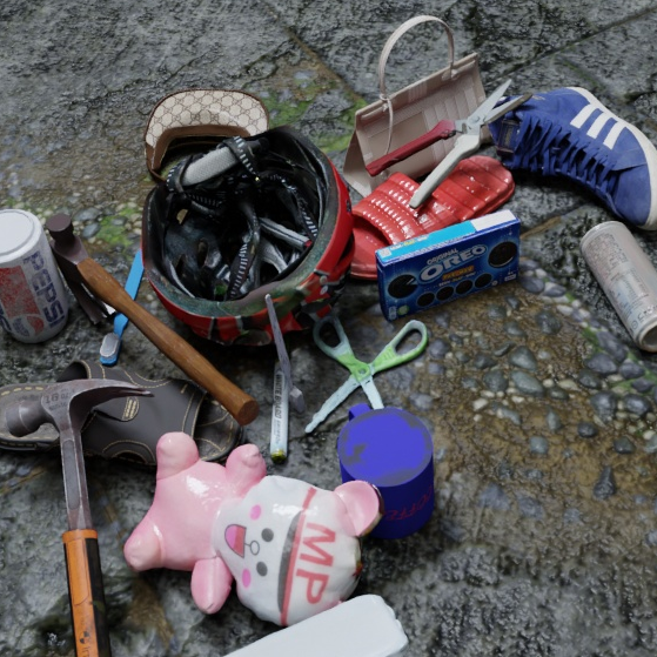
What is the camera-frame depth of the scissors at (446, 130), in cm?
116.9
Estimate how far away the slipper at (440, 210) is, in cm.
118.0
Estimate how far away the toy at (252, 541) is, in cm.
90.4
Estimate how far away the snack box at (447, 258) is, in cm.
109.7
